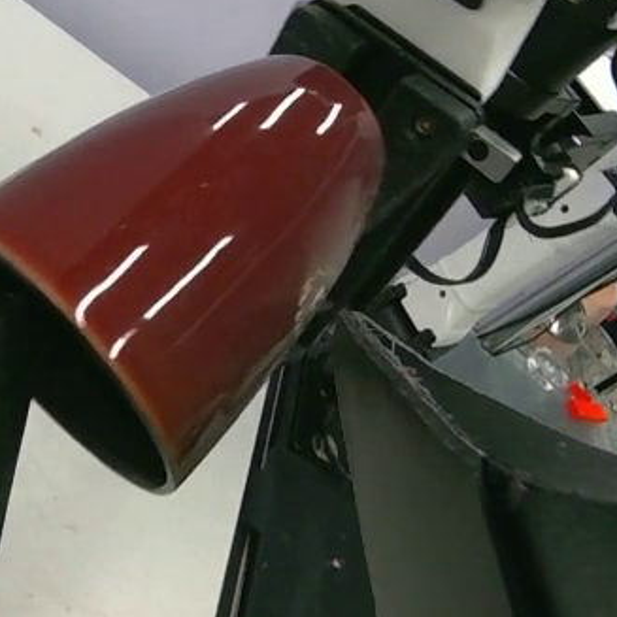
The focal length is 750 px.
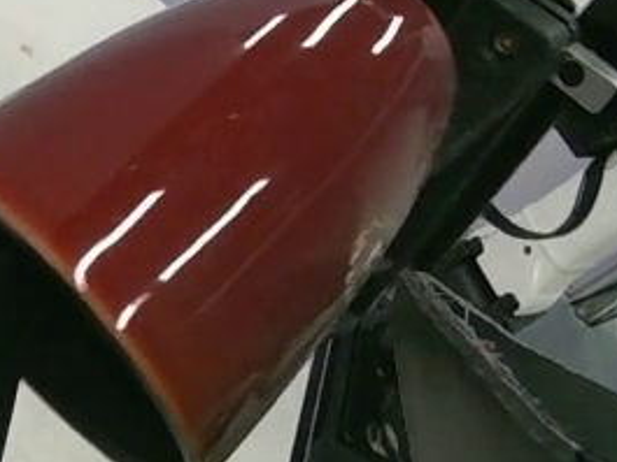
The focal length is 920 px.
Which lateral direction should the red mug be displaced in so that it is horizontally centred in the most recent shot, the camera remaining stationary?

right

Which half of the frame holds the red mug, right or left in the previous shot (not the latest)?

left

